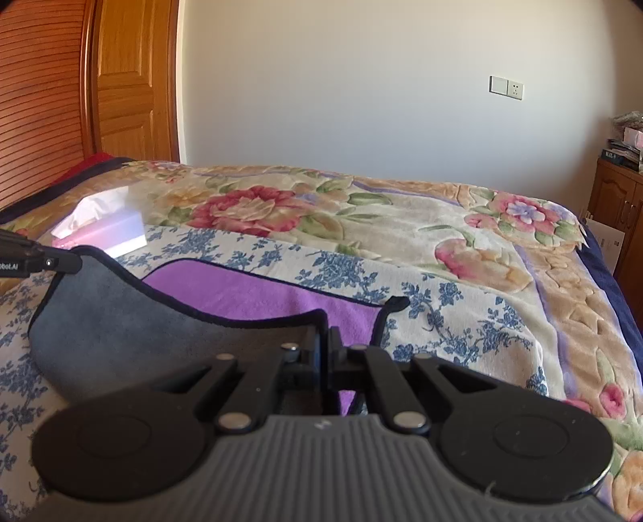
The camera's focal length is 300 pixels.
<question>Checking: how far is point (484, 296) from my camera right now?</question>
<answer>Around 281mm</answer>
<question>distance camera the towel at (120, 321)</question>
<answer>Around 160mm</answer>
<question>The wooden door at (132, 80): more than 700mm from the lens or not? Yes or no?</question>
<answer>Yes</answer>
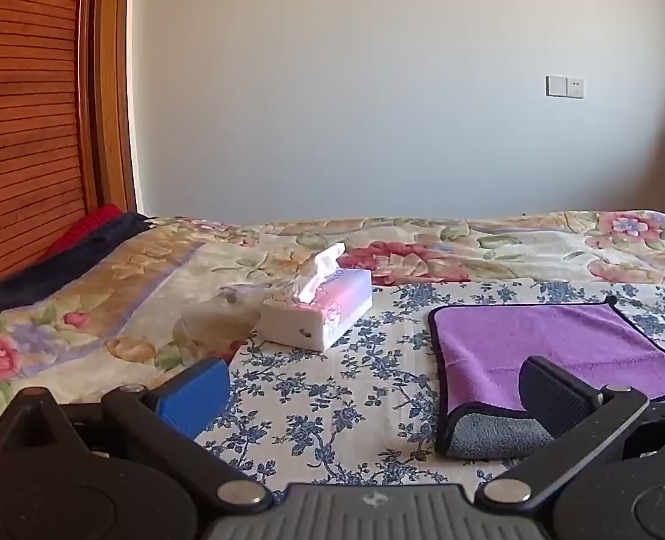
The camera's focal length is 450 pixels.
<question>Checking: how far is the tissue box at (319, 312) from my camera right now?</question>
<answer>Around 469mm</answer>
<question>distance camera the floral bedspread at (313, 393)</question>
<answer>Around 404mm</answer>
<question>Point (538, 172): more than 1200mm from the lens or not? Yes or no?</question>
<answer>Yes</answer>
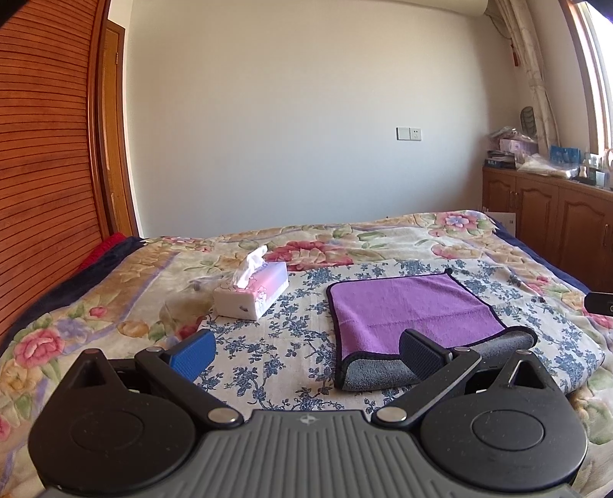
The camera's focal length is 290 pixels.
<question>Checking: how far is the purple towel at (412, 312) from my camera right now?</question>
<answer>Around 417mm</answer>
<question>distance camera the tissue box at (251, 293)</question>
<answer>Around 430mm</answer>
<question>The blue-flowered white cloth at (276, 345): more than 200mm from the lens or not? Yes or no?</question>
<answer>Yes</answer>
